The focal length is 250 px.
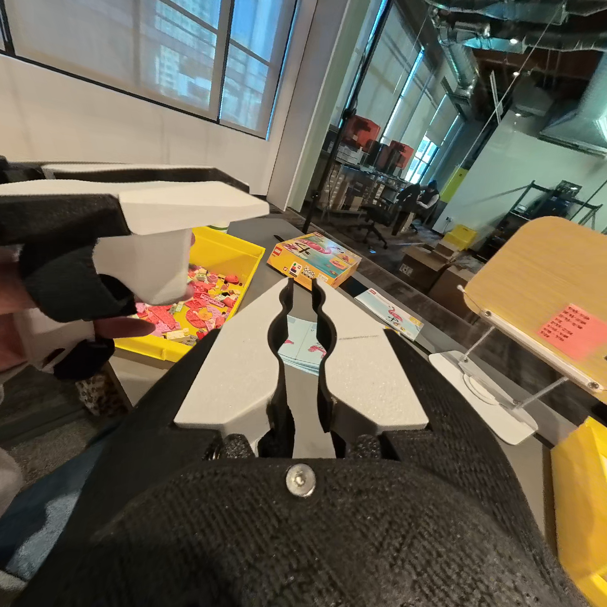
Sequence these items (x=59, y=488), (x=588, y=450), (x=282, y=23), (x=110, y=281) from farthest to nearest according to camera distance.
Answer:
(x=282, y=23)
(x=588, y=450)
(x=59, y=488)
(x=110, y=281)

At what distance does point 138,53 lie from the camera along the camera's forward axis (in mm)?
2104

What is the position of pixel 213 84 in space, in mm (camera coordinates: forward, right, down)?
(2599, -915, -2237)

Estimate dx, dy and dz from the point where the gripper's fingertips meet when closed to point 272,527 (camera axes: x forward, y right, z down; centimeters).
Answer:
(-10.9, -0.5, 5.2)

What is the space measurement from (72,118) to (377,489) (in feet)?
10.037

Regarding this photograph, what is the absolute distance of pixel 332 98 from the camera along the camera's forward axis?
3167 mm

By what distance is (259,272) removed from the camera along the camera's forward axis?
0.678 m

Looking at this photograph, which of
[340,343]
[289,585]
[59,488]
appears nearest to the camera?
[289,585]

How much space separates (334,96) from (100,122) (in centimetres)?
255.4

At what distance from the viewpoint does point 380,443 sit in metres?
0.062

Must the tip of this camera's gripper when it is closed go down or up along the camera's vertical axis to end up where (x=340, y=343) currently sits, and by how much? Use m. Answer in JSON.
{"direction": "down", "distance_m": 0.027}

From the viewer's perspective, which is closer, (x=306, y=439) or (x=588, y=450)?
(x=306, y=439)

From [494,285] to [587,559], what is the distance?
43.2cm

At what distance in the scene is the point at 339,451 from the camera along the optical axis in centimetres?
36.1

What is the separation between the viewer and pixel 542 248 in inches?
20.11

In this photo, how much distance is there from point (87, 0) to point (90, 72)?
16.03 inches

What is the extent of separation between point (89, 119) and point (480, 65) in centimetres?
586.5

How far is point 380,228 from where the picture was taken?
183.37 inches

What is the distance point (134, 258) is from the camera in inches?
4.52

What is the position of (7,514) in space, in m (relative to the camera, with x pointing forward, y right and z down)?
(0.327, -0.380, 0.271)

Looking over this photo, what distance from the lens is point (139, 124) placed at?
2310 mm

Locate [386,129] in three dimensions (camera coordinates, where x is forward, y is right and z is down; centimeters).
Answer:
(494.7, 161.2, -338.1)

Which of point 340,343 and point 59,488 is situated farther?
point 59,488

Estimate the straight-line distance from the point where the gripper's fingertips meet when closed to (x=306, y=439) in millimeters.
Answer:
291

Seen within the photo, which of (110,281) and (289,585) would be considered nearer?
(289,585)

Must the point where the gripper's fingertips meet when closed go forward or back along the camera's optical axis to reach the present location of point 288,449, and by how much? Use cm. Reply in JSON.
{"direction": "forward", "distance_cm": 18.6}

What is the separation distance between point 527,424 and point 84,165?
2.651ft
